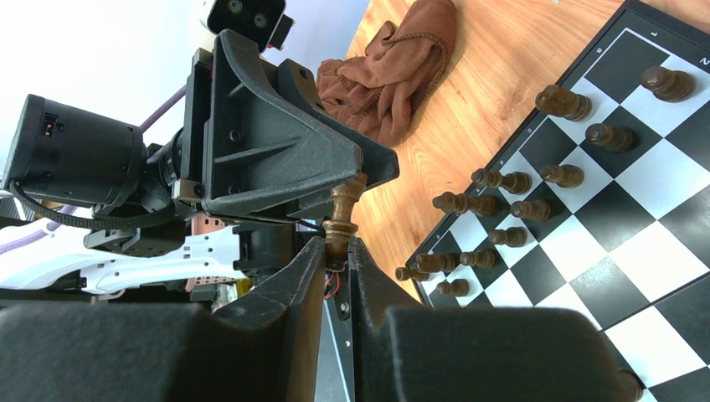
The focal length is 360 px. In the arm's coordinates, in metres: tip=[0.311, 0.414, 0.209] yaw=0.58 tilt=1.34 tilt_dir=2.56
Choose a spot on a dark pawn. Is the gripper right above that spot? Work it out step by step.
Dark pawn: pixel (609, 137)
Going straight down, the gripper lands at: (567, 260)
Gap right in the picture ≈ 0.045 m
Gap up in the picture ≈ 0.064 m
Picture right, in the arm's axes = (cos(yaw), sin(yaw)) = (cos(0.58), sin(0.58)) = (0.836, 0.548)
Picture up, in the arm's axes = (-sin(yaw), cos(yaw)) = (-0.548, 0.836)
Move = gap right × picture right + gap up × picture up = 0.045 × (0.836, 0.548) + 0.064 × (-0.548, 0.836) = (0.003, 0.078) m
Target = tip + move = (0.311, 0.414) + (0.003, 0.078) = (0.314, 0.492) m
Distance to move = √(0.003² + 0.078²) = 0.078 m
Lined up (within 0.02 m)? 0.078 ≥ 0.02, so no
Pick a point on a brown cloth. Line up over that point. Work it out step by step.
Brown cloth: pixel (376, 85)
Going straight down, the gripper lands at: (567, 260)
Gap right in the picture ≈ -0.184 m
Gap up in the picture ≈ 0.215 m
Picture right, in the arm's axes = (cos(yaw), sin(yaw)) = (cos(0.58), sin(0.58)) = (0.836, 0.548)
Picture up, in the arm's axes = (-sin(yaw), cos(yaw)) = (-0.548, 0.836)
Move = gap right × picture right + gap up × picture up = -0.184 × (0.836, 0.548) + 0.215 × (-0.548, 0.836) = (-0.272, 0.079) m
Target = tip + move = (0.311, 0.414) + (-0.272, 0.079) = (0.039, 0.493) m
Distance to move = √((-0.272)² + 0.079²) = 0.283 m
Lined up before moving (within 0.02 m)? 0.283 ≥ 0.02, so no
